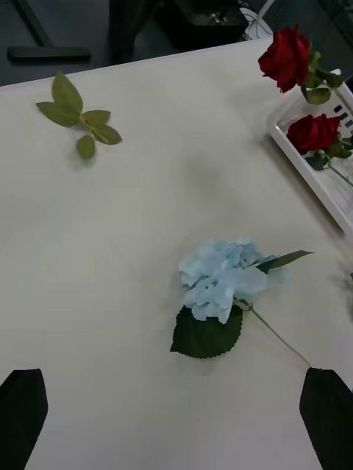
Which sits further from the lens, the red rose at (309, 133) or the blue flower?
It would be the red rose.
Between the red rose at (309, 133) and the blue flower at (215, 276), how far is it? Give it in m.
Just about 0.468 m.
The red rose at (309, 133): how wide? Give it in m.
Something like 0.082 m.
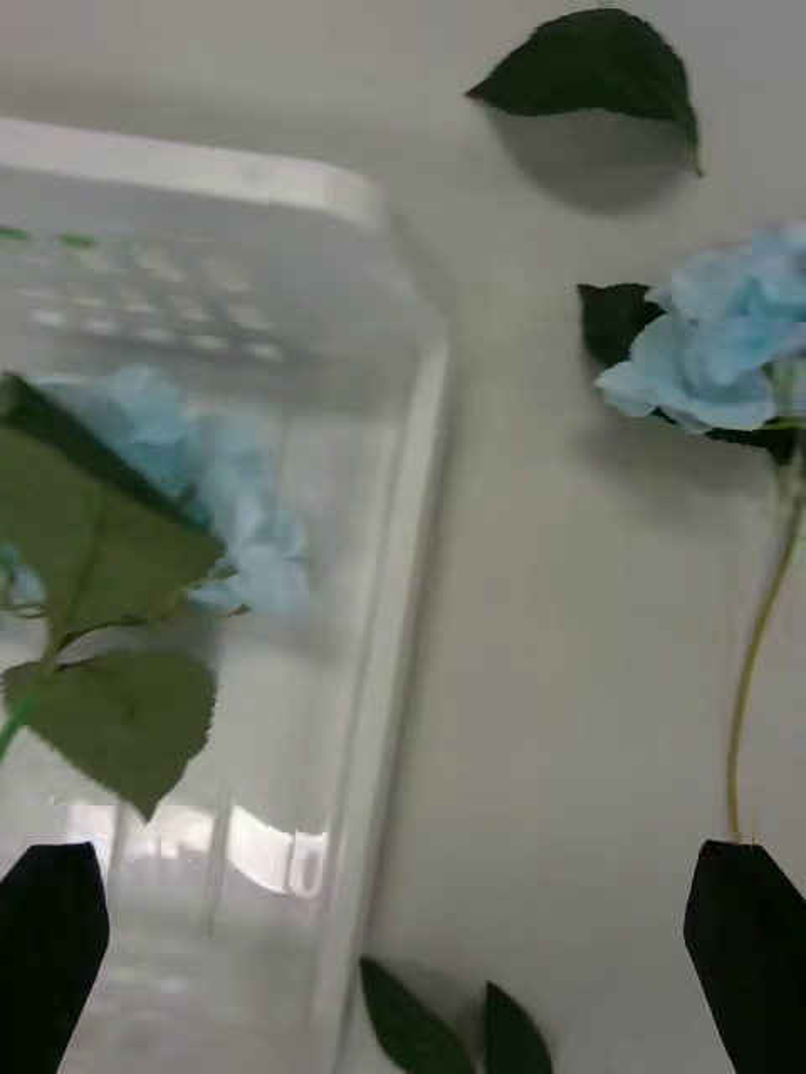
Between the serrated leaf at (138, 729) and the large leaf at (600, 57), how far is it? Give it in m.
Just about 0.359 m.
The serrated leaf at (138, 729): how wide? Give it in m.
Something like 0.069 m.
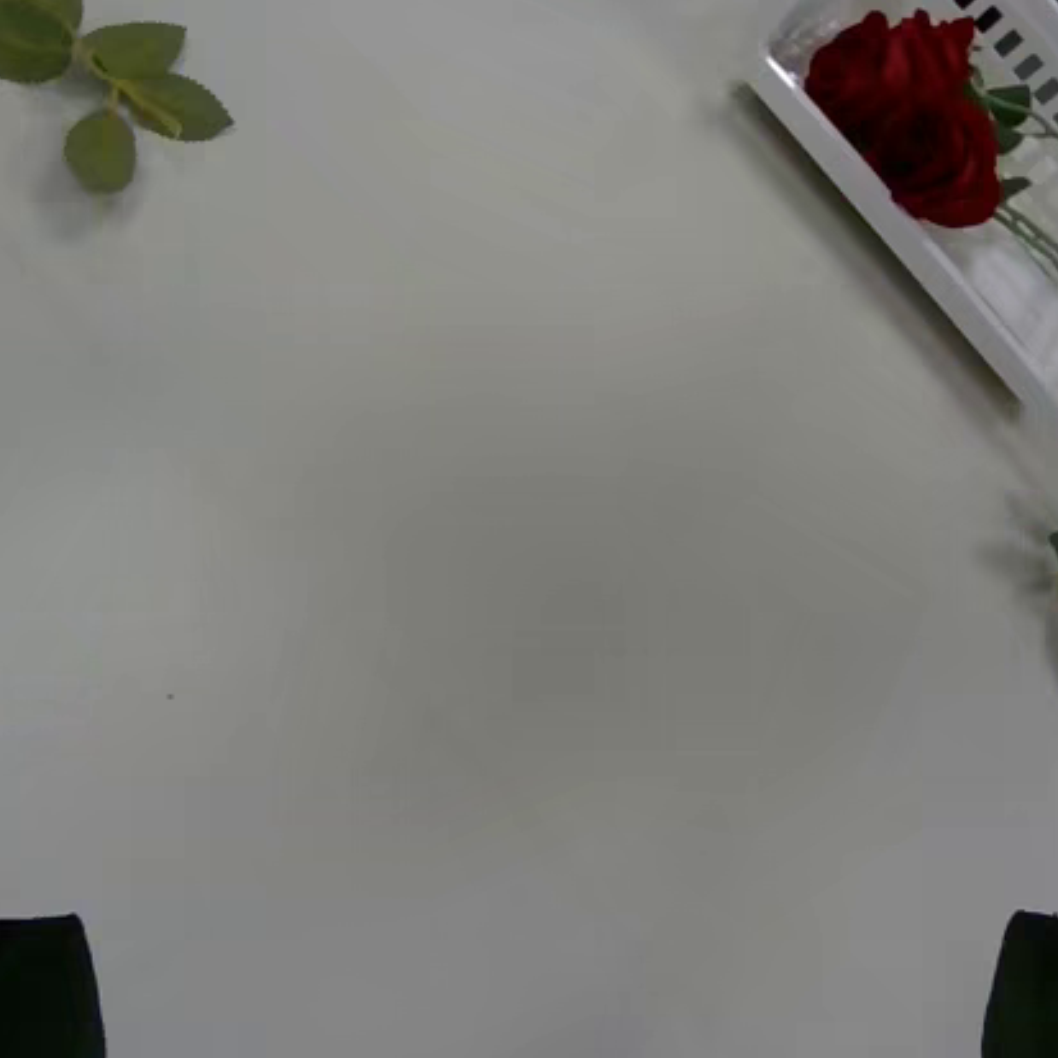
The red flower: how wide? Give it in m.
Something like 0.094 m.
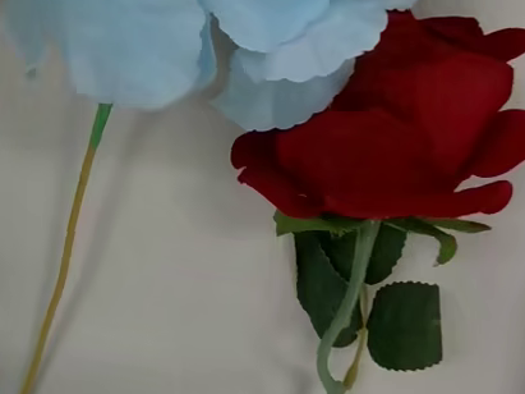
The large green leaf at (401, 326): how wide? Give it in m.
Something like 0.028 m.
